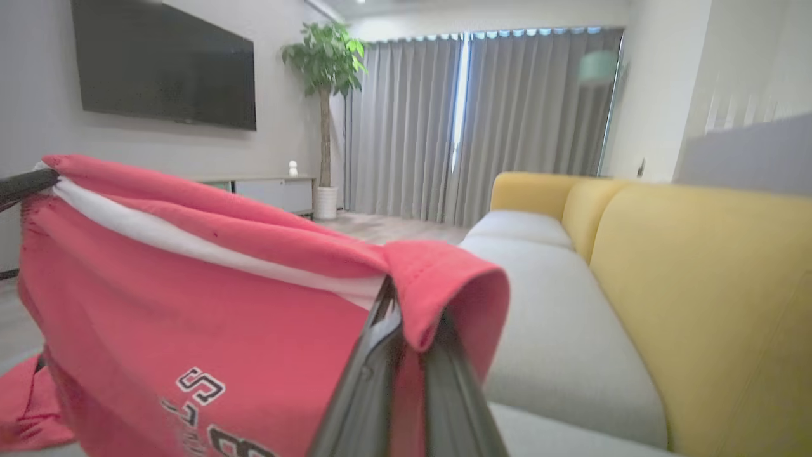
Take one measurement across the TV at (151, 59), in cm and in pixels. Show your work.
Actual size: about 118.4 cm
Endpoints: (77, 51), (254, 71)
Size in pixels = sqrt((254 - 77)^2 + (71 - 51)^2) = 178 px
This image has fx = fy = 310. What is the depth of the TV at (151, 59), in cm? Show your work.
Distance from the camera = focal length * actual size / size in pixels = 310 * 118.4 / 178 = 206.2 cm
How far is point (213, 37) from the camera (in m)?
2.206
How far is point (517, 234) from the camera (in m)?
1.648
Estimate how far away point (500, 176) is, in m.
2.742
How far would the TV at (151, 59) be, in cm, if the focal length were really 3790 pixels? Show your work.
Distance from the camera = focal length * actual size / size in pixels = 3790 * 118.4 / 178 = 2521.0 cm
